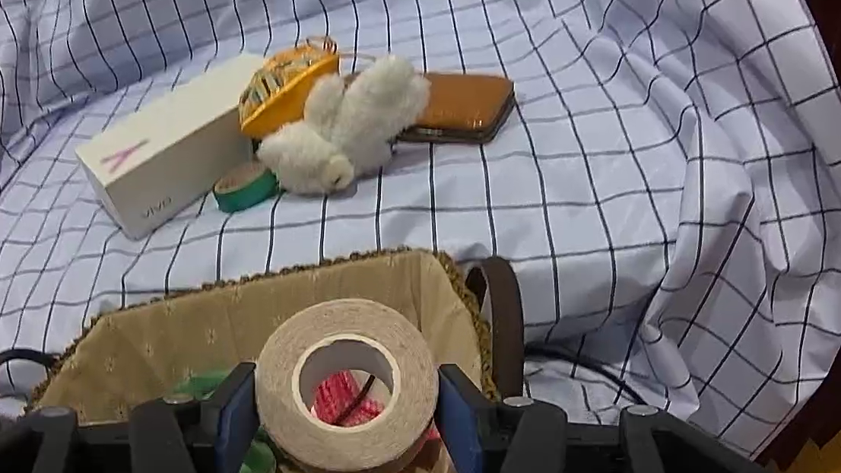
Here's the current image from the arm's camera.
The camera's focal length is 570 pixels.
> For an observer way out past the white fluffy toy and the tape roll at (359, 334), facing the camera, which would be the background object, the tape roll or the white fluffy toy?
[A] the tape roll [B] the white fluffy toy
[A] the tape roll
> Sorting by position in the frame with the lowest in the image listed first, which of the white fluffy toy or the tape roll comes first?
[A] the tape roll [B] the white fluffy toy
[A] the tape roll
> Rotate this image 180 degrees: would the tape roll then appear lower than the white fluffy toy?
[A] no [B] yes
[A] no
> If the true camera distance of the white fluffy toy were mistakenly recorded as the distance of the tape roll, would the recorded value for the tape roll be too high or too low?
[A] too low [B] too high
[B] too high
